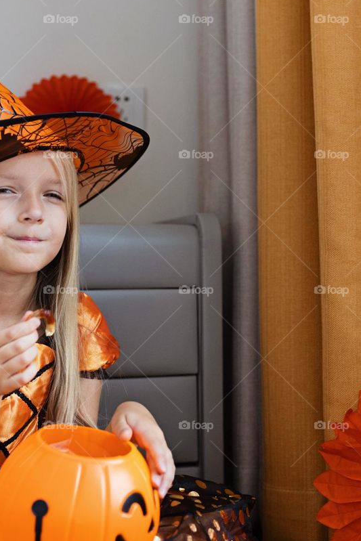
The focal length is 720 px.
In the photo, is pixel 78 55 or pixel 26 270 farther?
pixel 78 55

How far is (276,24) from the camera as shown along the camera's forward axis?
1180 mm

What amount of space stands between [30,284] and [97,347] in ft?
0.46

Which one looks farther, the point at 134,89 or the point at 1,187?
the point at 134,89

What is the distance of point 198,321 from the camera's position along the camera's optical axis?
1.25 m

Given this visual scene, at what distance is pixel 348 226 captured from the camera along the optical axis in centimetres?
105

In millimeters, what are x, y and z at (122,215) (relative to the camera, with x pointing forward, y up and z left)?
(1591, 122, 129)

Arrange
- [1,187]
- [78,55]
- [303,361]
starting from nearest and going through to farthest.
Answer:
1. [1,187]
2. [303,361]
3. [78,55]

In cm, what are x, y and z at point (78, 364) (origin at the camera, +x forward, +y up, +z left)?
(106, -14, 15)

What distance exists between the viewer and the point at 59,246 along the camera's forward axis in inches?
40.6

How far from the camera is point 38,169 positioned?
100cm

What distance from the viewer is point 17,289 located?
3.44 ft

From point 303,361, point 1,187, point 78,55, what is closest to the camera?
point 1,187

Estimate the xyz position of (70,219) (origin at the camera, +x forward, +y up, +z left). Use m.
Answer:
(1.06, 0.08, 0.16)

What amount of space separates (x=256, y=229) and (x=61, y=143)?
0.42 m

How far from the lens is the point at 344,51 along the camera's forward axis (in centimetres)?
105

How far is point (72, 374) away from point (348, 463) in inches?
15.7

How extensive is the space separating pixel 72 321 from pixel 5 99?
0.34 metres

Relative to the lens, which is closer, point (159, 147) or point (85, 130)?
point (85, 130)

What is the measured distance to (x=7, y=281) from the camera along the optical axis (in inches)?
40.8

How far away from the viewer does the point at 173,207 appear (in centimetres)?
161

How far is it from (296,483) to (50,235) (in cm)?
54

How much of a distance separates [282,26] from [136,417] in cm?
68
